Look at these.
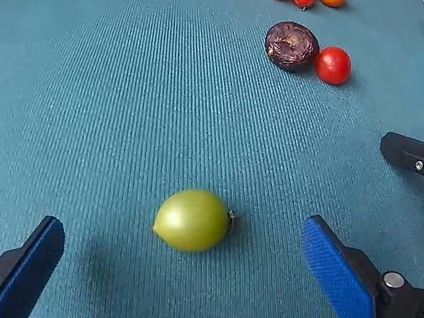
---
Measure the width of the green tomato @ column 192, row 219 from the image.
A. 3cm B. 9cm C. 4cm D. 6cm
A
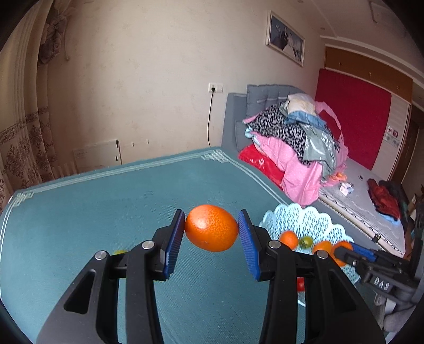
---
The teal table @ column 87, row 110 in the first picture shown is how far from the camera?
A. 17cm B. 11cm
A
